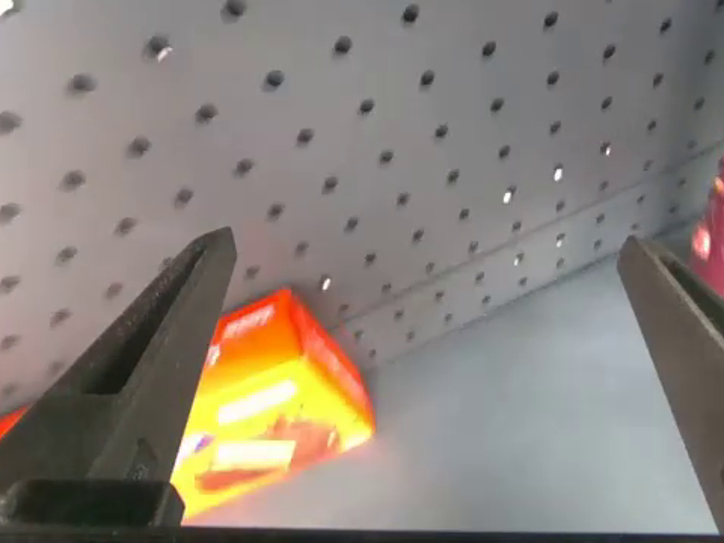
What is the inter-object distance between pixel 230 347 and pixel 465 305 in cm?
13.9

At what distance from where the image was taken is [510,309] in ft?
0.998

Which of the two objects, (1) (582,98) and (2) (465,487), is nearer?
(1) (582,98)

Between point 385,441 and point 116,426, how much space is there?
223 millimetres

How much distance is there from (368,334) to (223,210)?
0.119m

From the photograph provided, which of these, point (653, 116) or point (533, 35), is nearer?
point (533, 35)

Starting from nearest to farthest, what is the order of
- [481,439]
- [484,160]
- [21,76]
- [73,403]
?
[73,403] → [21,76] → [484,160] → [481,439]

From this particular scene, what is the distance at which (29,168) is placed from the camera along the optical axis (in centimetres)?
16.6

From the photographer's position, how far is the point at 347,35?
164mm

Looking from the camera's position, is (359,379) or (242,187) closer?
(242,187)

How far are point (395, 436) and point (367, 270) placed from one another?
0.333 ft

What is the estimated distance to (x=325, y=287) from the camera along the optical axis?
0.814ft

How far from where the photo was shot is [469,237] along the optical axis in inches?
9.95

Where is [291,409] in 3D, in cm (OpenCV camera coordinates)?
(-3.3, 6.5, 23.6)

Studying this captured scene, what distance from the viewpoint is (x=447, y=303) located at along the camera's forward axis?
0.286 m

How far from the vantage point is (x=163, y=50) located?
15.2 cm

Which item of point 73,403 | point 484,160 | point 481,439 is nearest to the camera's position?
point 73,403

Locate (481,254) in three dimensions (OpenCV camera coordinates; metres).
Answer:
(0.065, -0.009, 0.265)

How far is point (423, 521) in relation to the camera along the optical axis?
25.2 centimetres

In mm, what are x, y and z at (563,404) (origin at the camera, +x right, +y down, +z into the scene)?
(110, 73, 263)

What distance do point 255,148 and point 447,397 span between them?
0.179m

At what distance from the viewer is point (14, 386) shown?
0.765ft

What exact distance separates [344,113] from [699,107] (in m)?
0.180
